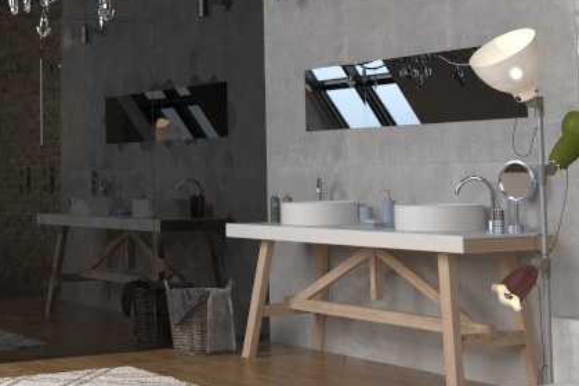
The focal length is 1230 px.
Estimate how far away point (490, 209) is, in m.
5.965
